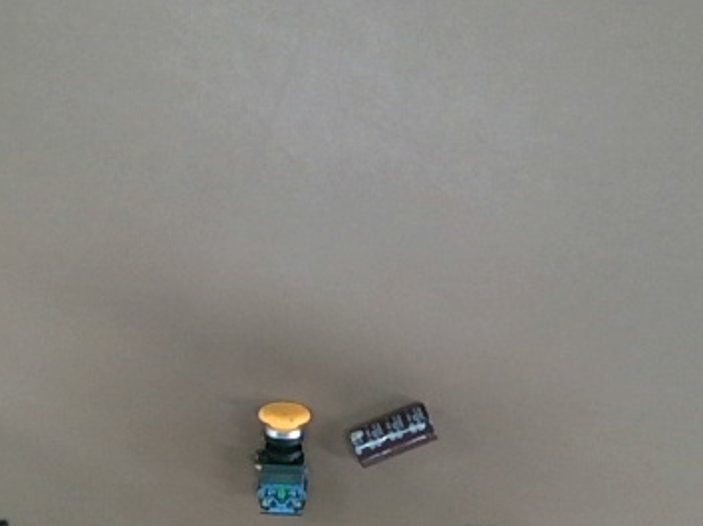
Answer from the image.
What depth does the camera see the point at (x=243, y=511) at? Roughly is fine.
About 604 mm
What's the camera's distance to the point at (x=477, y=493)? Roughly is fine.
About 610 mm
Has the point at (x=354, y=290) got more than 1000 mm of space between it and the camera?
No
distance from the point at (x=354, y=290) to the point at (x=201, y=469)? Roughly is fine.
About 186 mm
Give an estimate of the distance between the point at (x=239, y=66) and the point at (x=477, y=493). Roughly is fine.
About 377 mm
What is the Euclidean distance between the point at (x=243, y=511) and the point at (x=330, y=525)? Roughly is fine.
About 70 mm
